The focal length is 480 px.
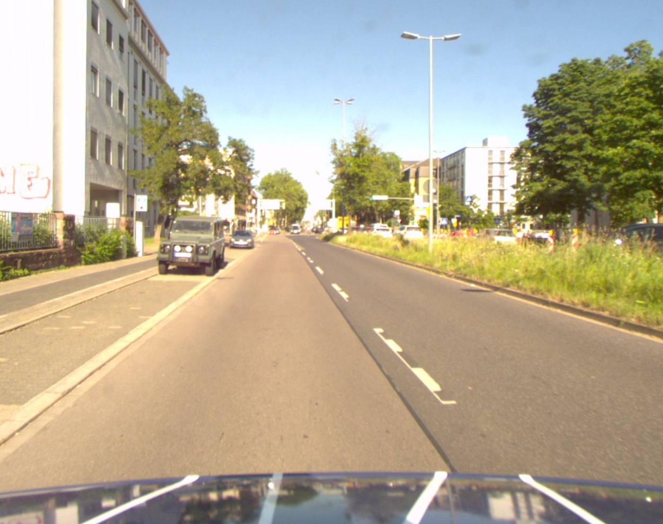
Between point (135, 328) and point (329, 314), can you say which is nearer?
point (135, 328)

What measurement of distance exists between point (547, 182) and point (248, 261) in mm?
31338

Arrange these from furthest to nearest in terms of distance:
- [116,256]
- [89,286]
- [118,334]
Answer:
[116,256] > [89,286] > [118,334]

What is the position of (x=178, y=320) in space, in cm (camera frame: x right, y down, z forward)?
(-290, 108, 881)

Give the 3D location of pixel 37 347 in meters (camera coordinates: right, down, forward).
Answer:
(-4.18, 1.20, 6.47)

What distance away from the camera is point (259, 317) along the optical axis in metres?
8.97

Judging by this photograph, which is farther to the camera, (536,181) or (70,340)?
(536,181)

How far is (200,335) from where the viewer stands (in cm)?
761

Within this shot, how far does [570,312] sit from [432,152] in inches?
452

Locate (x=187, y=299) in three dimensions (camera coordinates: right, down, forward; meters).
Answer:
(-3.45, 0.86, 11.09)

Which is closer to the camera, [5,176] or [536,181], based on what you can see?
[5,176]

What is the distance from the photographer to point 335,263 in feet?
70.9

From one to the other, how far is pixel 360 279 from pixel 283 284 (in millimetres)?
2611

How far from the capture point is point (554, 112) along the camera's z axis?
44.3 m

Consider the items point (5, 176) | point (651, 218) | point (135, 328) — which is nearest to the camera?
point (135, 328)

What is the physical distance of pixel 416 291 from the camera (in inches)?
496

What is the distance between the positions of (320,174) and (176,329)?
36.4 meters

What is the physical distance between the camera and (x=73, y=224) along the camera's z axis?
15.9m

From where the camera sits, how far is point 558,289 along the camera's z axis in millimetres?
9923

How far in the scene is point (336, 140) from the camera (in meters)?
45.0

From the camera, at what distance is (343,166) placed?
43.5 metres

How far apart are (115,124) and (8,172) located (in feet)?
26.0

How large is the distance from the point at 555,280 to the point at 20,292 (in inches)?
466
